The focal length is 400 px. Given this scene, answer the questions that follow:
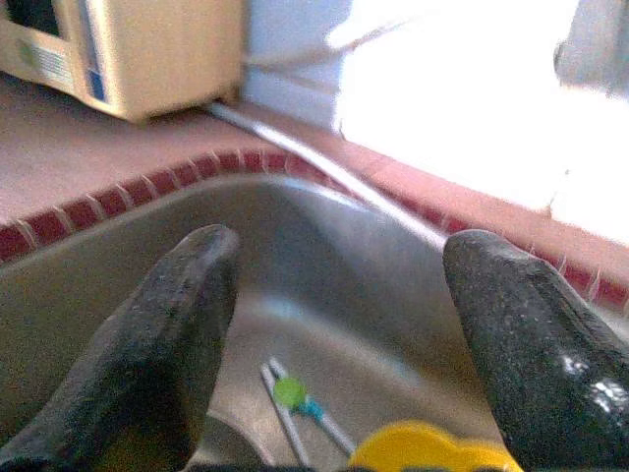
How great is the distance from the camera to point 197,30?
30.9cm

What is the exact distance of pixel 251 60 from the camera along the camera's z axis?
0.394 m

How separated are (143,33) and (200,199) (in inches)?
4.71

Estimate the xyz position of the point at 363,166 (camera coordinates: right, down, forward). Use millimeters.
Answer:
(40, -52, 322)

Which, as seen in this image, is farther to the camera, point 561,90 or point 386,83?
point 386,83

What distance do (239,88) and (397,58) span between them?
173 millimetres

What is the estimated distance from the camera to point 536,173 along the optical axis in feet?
0.984

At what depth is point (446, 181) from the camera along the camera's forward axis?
322 mm

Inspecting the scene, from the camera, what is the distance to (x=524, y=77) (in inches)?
10.97

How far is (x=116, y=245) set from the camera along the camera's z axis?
0.245 meters

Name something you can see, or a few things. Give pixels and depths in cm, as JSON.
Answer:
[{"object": "green-tipped utensil", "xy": [291, 393], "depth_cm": 30.4}]

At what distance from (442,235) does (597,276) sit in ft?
0.311

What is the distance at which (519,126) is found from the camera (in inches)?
11.55

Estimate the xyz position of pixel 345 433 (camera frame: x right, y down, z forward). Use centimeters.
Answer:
(2.3, 15.0, 28.8)

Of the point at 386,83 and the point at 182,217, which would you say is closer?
the point at 182,217

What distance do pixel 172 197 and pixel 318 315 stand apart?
16.0 cm

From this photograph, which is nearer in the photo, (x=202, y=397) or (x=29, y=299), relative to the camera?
(x=202, y=397)

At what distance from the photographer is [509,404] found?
0.069 m
